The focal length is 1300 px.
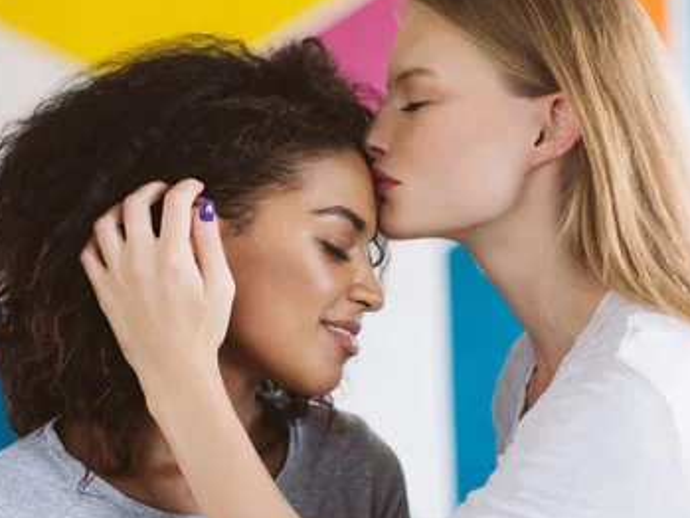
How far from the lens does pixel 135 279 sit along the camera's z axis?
1094mm

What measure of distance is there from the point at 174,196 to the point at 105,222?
0.07 metres

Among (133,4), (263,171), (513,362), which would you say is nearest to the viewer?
(263,171)

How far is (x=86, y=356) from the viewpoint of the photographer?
4.02ft

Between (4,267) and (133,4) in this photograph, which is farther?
(133,4)

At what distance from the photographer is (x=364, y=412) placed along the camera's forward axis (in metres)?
2.48

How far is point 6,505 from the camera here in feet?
3.67

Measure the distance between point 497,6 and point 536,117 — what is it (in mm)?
114

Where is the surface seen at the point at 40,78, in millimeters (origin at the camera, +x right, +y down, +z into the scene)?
(-570, -338, 2432)

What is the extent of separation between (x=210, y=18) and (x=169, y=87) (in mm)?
1277

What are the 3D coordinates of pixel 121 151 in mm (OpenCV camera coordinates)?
(-204, -98, 1187)

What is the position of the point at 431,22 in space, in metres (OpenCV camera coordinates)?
(0.08, -0.23, 1.28)

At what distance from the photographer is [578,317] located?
48.9 inches

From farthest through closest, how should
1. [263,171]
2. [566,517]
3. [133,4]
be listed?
[133,4] > [263,171] > [566,517]

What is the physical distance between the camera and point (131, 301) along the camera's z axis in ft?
3.60

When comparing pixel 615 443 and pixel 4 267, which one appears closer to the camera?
pixel 615 443

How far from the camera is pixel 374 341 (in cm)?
247

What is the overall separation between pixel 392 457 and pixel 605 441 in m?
0.41

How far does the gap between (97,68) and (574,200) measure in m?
0.54

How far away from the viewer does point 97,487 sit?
1.18m

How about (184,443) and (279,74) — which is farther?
(279,74)

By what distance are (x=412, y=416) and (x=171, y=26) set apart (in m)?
0.87

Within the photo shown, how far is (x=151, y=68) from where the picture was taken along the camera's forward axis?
126 cm
